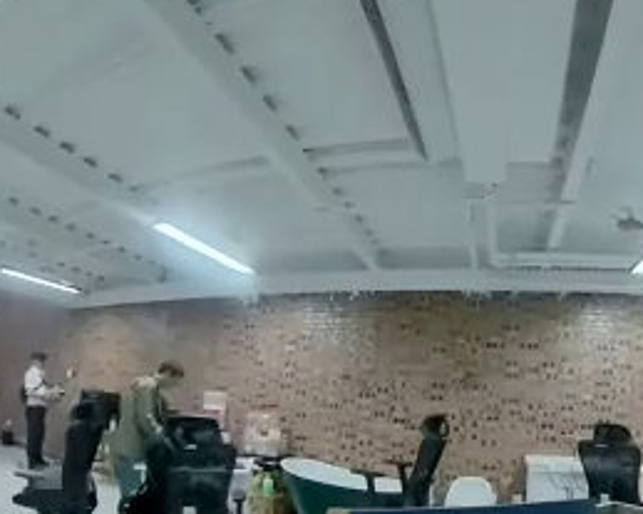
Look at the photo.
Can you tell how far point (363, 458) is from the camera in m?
~3.32 m.
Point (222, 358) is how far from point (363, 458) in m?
~1.99 m.
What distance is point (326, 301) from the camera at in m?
~4.11 m.
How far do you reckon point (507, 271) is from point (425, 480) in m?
~2.11 m.
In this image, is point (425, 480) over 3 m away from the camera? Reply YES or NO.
NO.
